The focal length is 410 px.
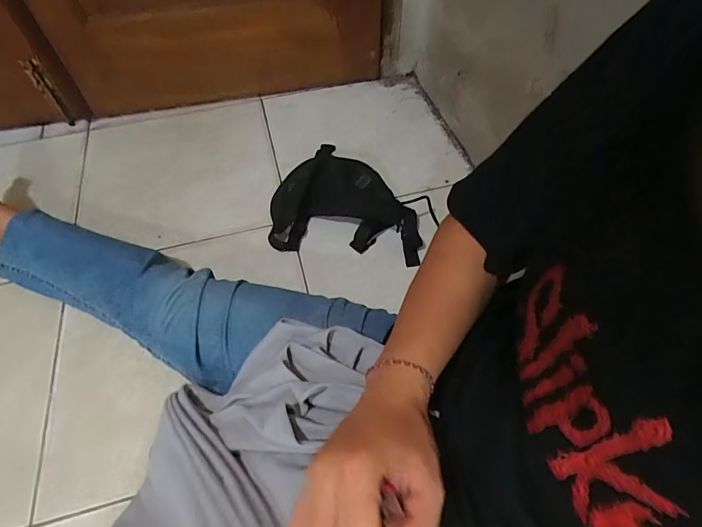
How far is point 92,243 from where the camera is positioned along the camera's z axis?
0.675 metres

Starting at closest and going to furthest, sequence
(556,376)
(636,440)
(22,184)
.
(636,440) < (556,376) < (22,184)

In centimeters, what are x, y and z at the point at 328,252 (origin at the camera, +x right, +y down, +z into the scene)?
(-3.9, -1.9, 72.8)

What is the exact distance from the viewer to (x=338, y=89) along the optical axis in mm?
995

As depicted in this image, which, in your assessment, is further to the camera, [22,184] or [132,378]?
[22,184]

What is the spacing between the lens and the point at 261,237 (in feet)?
2.477

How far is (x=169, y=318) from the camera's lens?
52.7 centimetres

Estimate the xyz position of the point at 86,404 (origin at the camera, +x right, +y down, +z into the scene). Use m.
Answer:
(-0.387, 0.207, 0.605)

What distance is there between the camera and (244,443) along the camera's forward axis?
0.396 metres

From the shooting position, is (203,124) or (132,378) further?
(203,124)

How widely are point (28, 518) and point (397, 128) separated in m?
0.893

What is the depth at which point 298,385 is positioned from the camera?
395 mm

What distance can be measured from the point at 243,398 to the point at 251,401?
0.013 metres

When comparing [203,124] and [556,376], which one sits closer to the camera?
[556,376]

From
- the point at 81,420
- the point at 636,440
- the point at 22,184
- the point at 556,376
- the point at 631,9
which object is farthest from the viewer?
the point at 22,184

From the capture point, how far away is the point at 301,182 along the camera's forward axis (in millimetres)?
730

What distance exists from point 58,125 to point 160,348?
0.799 metres

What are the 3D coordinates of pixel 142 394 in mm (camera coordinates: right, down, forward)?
(-306, 193, 605)

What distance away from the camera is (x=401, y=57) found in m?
1.002

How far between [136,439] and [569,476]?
1.802 ft

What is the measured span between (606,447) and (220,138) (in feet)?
3.179

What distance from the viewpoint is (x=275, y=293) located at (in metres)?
0.551

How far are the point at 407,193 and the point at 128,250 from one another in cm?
50.6
